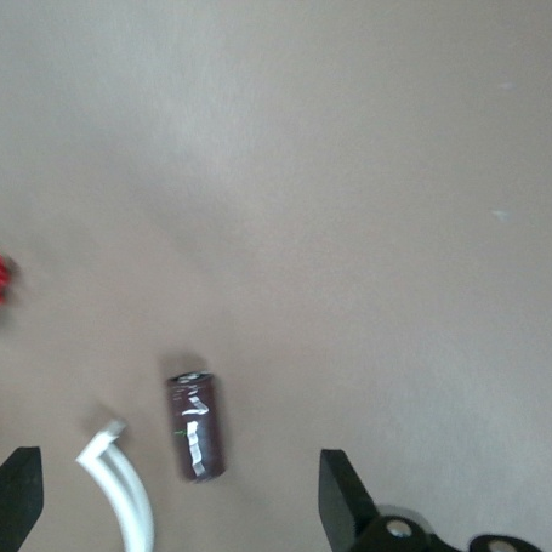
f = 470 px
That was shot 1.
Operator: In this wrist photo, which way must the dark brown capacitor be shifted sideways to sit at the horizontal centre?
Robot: Right
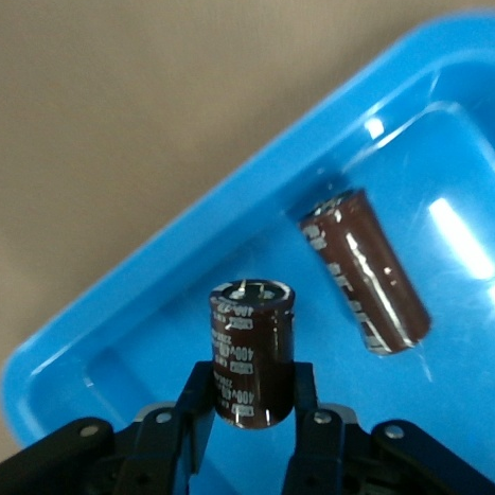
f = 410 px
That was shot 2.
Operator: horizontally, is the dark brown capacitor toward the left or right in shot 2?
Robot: Right
